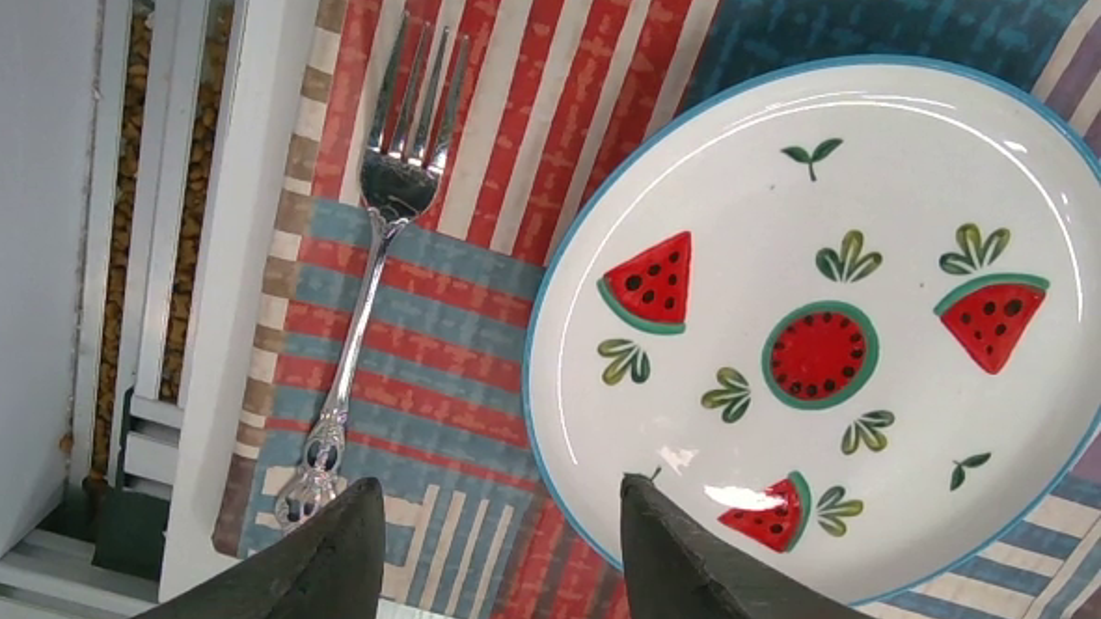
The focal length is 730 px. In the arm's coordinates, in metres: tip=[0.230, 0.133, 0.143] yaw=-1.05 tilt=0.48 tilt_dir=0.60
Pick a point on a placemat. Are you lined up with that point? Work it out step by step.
Placemat: at (593, 49)
Going straight down, the gripper lands at: (517, 321)
Offset right in the picture ~ 0.024 m
Offset up in the picture ~ 0.091 m
Picture right, in the arm's axes = (cos(yaw), sin(yaw)) = (cos(-1.05), sin(-1.05)) = (0.498, -0.867)
Picture up, in the arm's axes = (-sin(yaw), cos(yaw)) = (0.867, 0.498)
Move = offset right * picture right + offset up * picture up = 0.024 * (0.498, -0.867) + 0.091 * (0.867, 0.498) = (0.091, 0.025) m
Target = tip + move = (0.230, 0.133) + (0.091, 0.025) = (0.321, 0.158) m
Distance to move = sqrt(0.091**2 + 0.025**2) = 0.094 m
Lined up (within 0.02 m)? 0.094 >= 0.02, so no
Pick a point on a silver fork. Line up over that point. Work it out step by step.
Silver fork: at (403, 163)
Going straight down, the gripper lands at: (517, 321)
Offset right in the picture ~ -0.037 m
Offset up in the picture ~ 0.057 m
Picture right, in the arm's axes = (cos(yaw), sin(yaw)) = (cos(-1.05), sin(-1.05)) = (0.498, -0.867)
Picture up, in the arm's axes = (-sin(yaw), cos(yaw)) = (0.867, 0.498)
Move = offset right * picture right + offset up * picture up = -0.037 * (0.498, -0.867) + 0.057 * (0.867, 0.498) = (0.031, 0.060) m
Target = tip + move = (0.230, 0.133) + (0.031, 0.060) = (0.261, 0.193) m
Distance to move = sqrt(0.031**2 + 0.060**2) = 0.068 m
Already lined up (within 0.02 m)? 0.068 >= 0.02, so no
